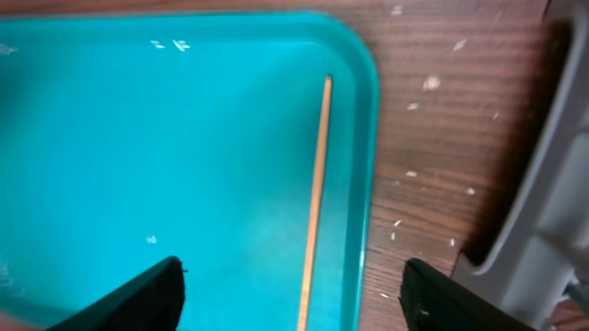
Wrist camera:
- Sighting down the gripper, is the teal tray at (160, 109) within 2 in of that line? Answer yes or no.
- no
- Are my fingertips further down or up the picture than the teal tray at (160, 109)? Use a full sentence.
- The fingertips are further down in the picture.
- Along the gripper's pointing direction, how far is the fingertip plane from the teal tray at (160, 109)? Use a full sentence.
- Counting only the direction the gripper points, the teal tray at (160, 109) is ahead of the jaw tips by 15.0 cm.
